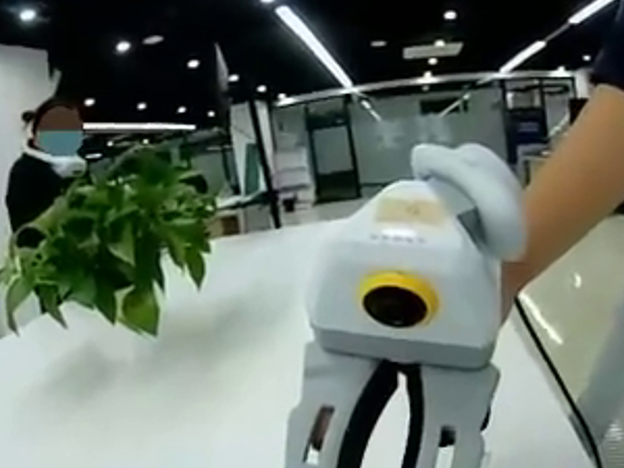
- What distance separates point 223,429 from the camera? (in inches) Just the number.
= 17.5
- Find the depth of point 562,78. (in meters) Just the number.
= 5.431
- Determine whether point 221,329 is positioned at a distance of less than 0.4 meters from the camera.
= no
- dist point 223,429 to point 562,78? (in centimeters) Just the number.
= 675.1
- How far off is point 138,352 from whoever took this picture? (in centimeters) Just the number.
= 71.5
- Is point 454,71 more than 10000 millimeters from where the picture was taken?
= no
